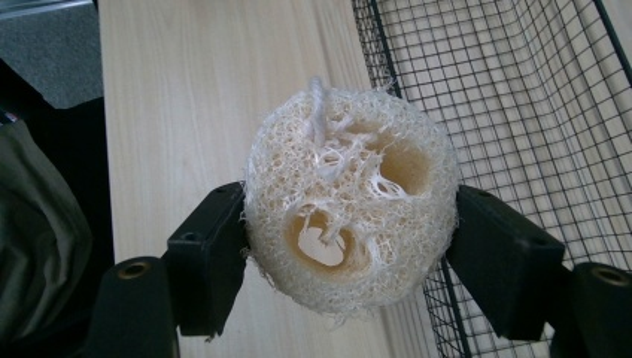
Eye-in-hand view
Between point (605, 164) and point (197, 322), the greater distance from the camera belongs to point (605, 164).
Going straight from point (480, 73) to the loofah at (349, 197) covers 10.9 in.
A straight line from point (197, 322) to point (605, 164) would be 13.1 in long.
From where the picture was taken, point (480, 73) is about 11.4 in away.
The loofah at (349, 197) lies at roughly 2.8 in from the camera.
